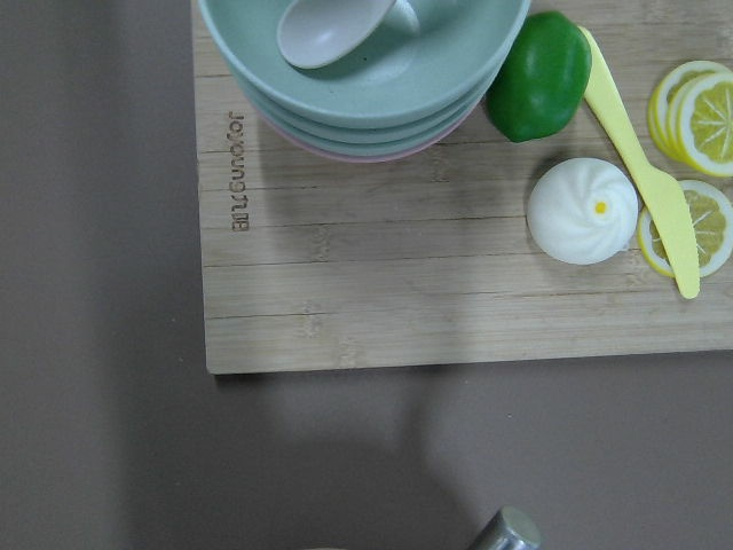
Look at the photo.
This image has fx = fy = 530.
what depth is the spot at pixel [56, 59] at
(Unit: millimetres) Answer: Approximately 322 mm.
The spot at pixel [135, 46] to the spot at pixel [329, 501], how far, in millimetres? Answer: Approximately 302 mm.
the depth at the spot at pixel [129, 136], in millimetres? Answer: Approximately 323 mm.
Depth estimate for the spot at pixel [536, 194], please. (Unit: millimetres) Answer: Approximately 298 mm.
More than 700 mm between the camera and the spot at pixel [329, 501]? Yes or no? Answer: No.
